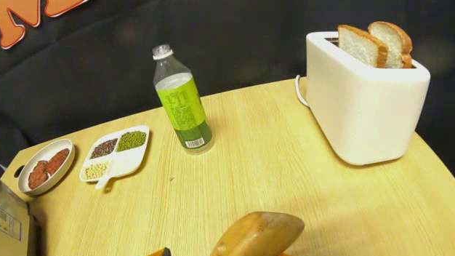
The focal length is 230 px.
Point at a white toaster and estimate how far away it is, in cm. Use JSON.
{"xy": [363, 101], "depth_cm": 21.2}
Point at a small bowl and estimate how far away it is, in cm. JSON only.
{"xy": [44, 166], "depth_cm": 48.2}
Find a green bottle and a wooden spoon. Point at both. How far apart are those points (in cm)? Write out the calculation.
Green bottle: pixel (182, 101), depth: about 32.2 cm
Wooden spoon: pixel (247, 250), depth: about 11.1 cm
Difference in the image plane: about 15.0 cm
Depth difference = 32.2 - 11.1 = 21.1 cm
Total distance = sqrt(difference in the image plane^2 + depth difference^2) = sqrt(15.0^2 + 21.1^2) = 25.9 cm
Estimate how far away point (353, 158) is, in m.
0.272
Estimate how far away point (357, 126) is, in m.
0.239
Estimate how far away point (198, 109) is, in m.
0.344
